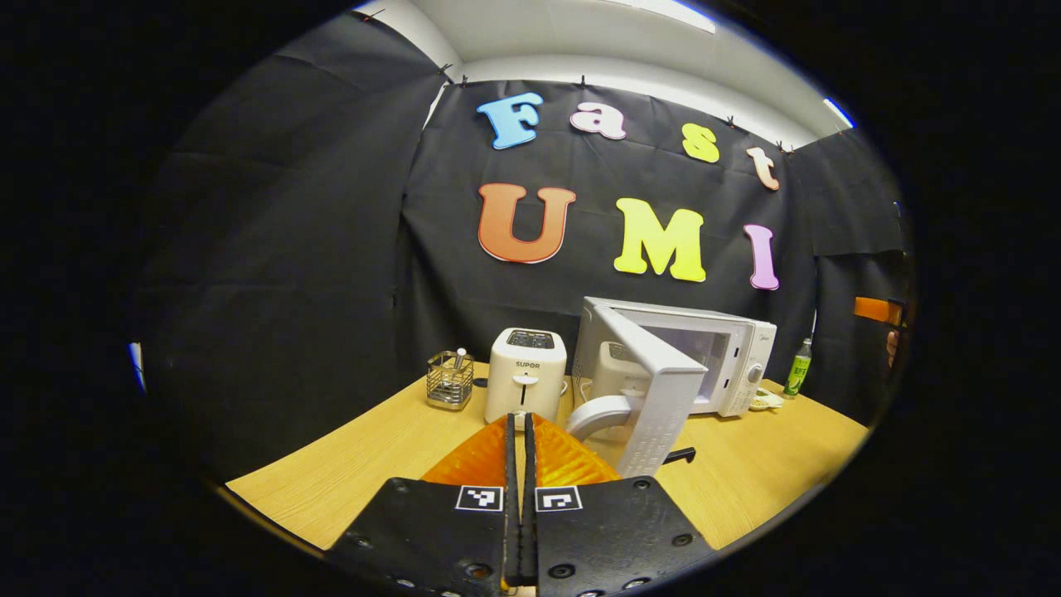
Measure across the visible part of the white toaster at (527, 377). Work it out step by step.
Physical span ~ 11.7 cm
Edges: (489, 374), (564, 381)
Span in the image = sqrt((564 - 489)**2 + (381 - 374)**2) = 75 px
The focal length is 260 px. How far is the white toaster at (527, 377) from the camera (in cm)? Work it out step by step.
Depth = focal length * physical span / span in the image = 260 * 11.7 / 75 = 40.6 cm
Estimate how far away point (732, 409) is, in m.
0.40
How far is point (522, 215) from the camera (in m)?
0.83
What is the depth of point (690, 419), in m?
0.43
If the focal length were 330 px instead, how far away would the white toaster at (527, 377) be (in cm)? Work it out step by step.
Depth = focal length * physical span / span in the image = 330 * 11.7 / 75 = 51.5 cm
